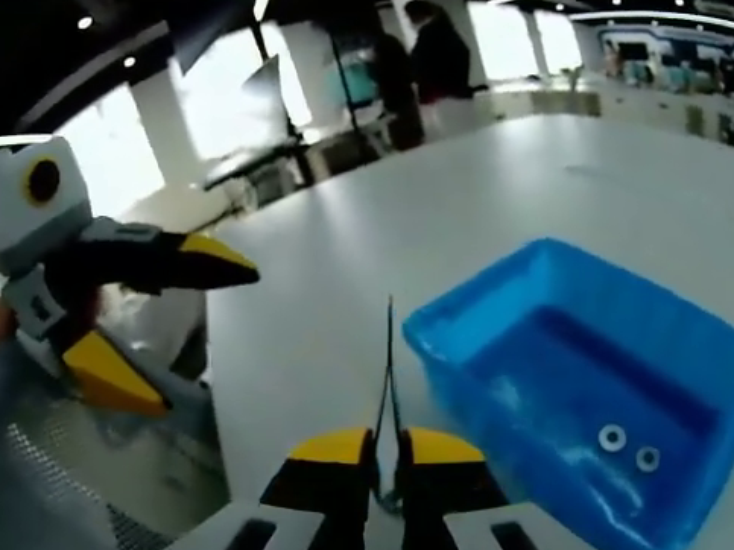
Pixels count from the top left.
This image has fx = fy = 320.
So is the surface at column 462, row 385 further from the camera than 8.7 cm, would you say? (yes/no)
Yes.
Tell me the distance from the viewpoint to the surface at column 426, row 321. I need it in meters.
Somewhere near 0.168 m.
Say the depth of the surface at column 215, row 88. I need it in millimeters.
Its depth is about 3186 mm.
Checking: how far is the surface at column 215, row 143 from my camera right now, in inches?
Around 136.8 in.
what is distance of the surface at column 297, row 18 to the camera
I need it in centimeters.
The surface at column 297, row 18 sits about 313.2 cm away.
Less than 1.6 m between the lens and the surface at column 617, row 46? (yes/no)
No.
